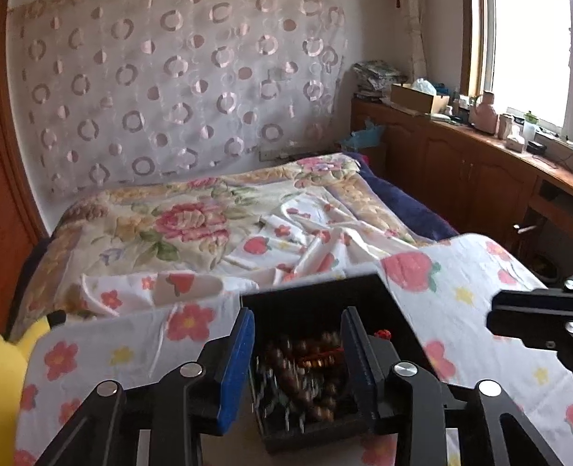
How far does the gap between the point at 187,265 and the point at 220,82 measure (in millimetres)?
1411

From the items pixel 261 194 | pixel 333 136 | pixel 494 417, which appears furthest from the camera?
pixel 333 136

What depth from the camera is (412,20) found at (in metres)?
1.477

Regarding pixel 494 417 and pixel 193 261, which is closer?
pixel 494 417

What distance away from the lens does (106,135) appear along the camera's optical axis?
5.097 feet

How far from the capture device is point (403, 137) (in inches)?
64.97

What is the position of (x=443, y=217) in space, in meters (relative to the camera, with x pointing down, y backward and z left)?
(-0.097, -1.489, -0.901)

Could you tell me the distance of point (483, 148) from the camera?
3.678 feet

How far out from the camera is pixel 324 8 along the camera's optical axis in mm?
1566

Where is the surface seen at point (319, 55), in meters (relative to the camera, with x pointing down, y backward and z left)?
(-1.259, -1.752, -0.216)

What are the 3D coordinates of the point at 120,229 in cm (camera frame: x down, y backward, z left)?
(-1.9, -91.8, 59.9)

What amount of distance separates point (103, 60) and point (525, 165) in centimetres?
236.1

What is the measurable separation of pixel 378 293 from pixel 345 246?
430mm

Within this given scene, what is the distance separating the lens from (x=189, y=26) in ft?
4.575

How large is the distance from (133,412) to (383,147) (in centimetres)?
196.5

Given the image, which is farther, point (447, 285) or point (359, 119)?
point (359, 119)

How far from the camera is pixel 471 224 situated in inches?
51.18

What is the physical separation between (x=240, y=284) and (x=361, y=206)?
593mm

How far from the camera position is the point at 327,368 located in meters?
0.224

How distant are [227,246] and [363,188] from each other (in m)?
0.612

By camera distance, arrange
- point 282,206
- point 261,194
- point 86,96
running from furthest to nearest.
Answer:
point 86,96 > point 261,194 > point 282,206

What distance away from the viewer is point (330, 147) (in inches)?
83.91

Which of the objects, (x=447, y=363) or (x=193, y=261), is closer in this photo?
(x=447, y=363)
